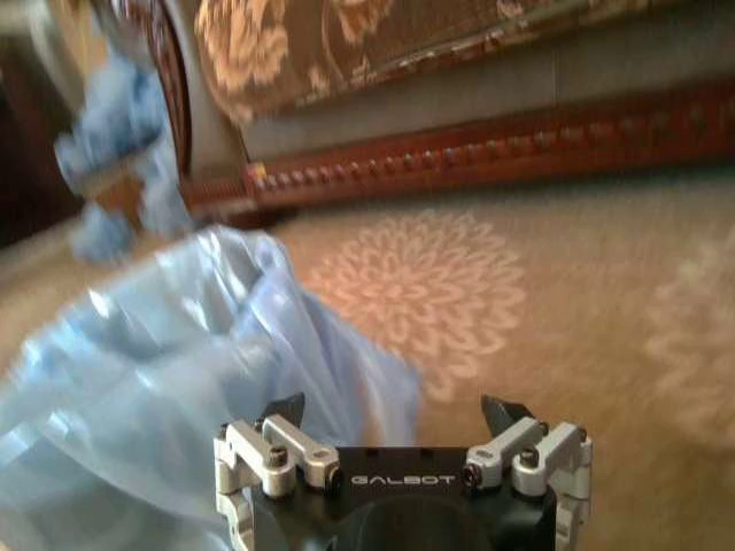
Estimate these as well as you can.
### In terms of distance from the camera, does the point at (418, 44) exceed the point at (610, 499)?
yes

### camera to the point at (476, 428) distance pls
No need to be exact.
It's about 46 cm away.

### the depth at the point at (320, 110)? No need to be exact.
Somewhere near 75 cm.

